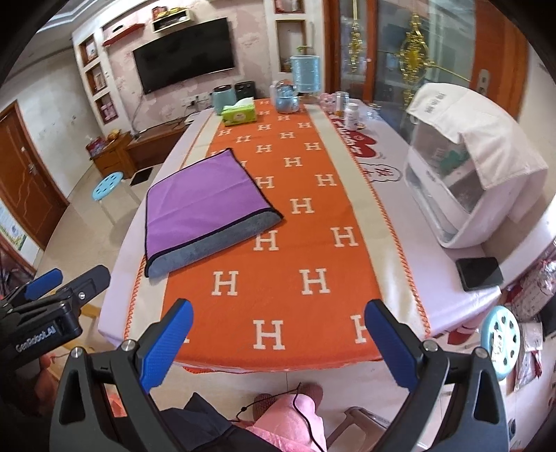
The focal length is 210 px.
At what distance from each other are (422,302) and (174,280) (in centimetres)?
45.1

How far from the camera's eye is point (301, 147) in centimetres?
61.3

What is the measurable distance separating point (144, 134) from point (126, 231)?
1353 millimetres

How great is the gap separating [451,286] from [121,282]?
680 mm

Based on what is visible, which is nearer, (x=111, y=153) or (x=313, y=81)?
(x=313, y=81)

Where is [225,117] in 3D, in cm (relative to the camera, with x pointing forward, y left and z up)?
(73.7, 21.3, 48.6)

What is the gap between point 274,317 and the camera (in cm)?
31.3

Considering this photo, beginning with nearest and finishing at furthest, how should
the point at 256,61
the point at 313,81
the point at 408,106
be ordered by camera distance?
1. the point at 408,106
2. the point at 313,81
3. the point at 256,61

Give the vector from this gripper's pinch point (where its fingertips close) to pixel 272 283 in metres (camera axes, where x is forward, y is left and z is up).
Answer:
(0.220, 0.010, -0.037)

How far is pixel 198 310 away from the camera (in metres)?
0.32

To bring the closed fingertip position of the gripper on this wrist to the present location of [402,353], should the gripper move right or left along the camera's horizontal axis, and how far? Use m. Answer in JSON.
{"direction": "right", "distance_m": 0.051}

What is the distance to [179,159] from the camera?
641 millimetres

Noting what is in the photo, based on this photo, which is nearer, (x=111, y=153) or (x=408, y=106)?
(x=408, y=106)

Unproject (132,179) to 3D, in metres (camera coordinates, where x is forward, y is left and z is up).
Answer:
(2.051, 1.754, 0.712)

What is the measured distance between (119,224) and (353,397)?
7.351ft

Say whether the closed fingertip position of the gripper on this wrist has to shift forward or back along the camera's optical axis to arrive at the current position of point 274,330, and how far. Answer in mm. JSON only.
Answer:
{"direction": "forward", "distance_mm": 171}

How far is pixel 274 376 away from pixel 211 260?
2.587 ft

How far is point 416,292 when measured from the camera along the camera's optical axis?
30.9cm

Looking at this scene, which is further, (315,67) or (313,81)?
(313,81)

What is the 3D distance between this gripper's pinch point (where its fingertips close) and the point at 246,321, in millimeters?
210

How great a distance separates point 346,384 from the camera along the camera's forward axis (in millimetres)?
808

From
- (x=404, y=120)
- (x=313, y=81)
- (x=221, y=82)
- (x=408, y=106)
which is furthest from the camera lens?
(x=221, y=82)

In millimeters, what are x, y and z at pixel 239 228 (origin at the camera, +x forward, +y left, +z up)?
(407, 75, 20)

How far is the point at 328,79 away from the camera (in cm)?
138.2

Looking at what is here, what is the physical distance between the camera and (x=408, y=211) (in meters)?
0.43

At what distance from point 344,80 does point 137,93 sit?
7.580 feet

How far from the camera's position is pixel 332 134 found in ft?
2.19
